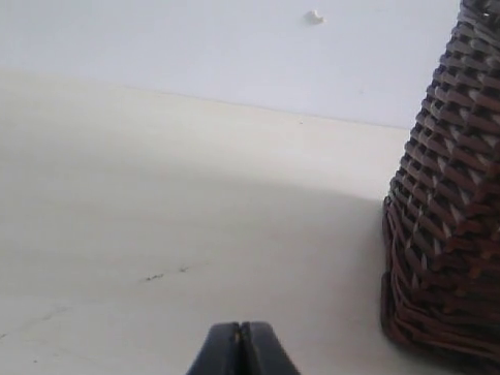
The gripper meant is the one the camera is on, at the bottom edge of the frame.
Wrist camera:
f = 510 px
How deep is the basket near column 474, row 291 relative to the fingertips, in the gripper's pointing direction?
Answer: The basket near column 474, row 291: 0.207 m.
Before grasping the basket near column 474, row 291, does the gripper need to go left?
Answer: no
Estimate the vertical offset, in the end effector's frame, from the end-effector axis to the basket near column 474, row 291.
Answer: Go 0.091 m down.
